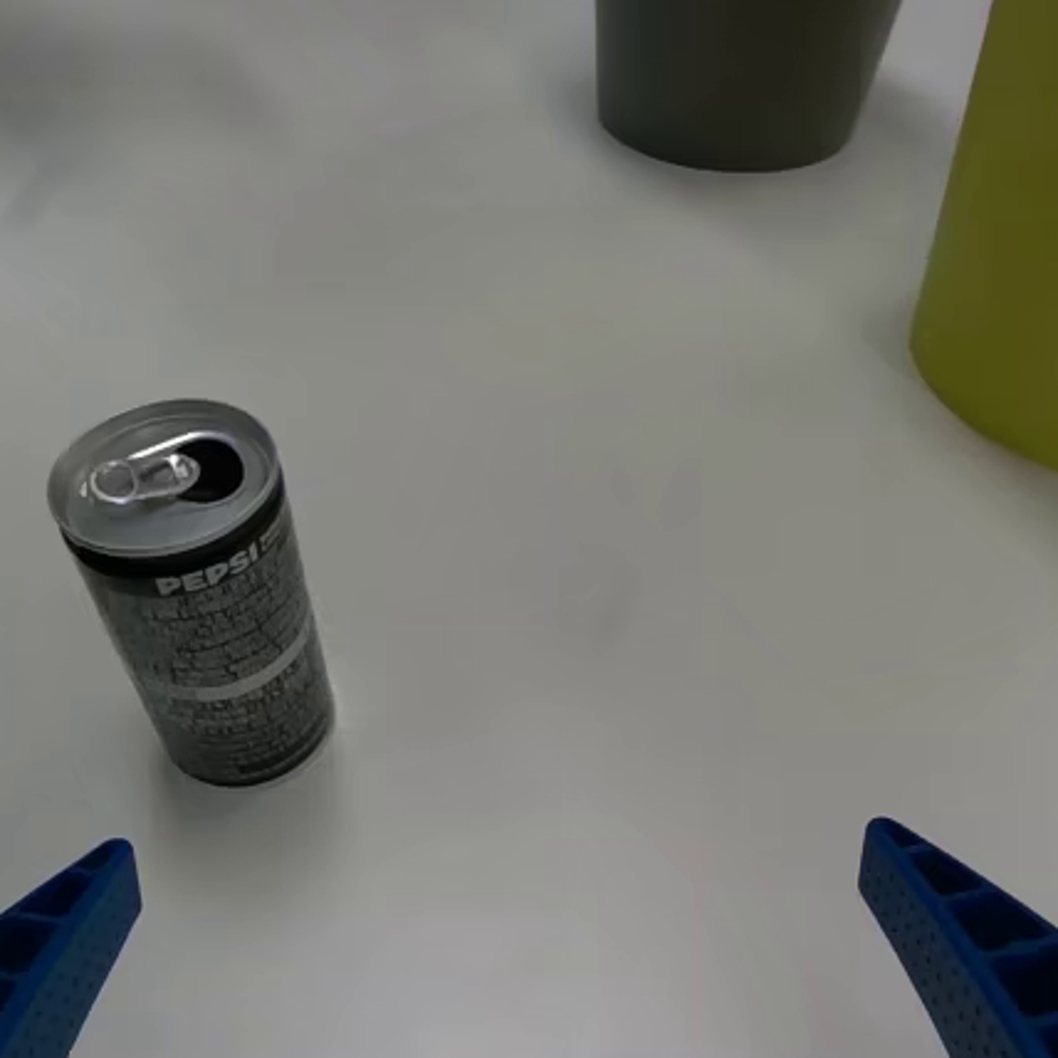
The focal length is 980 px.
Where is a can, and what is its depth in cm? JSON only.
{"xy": [196, 599], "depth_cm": 21.9}
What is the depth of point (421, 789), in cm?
28.4
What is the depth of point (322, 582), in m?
0.337
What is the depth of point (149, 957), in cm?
24.7
